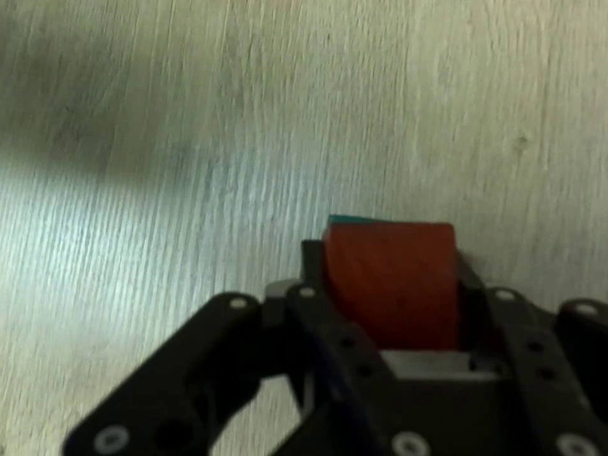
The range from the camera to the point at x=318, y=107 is 25.9cm.
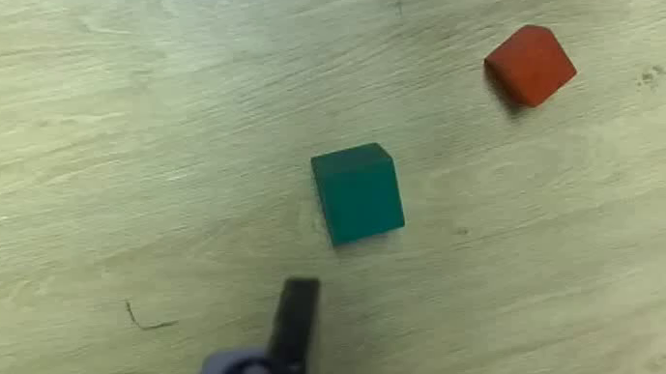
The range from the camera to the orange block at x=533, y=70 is 48.8cm.
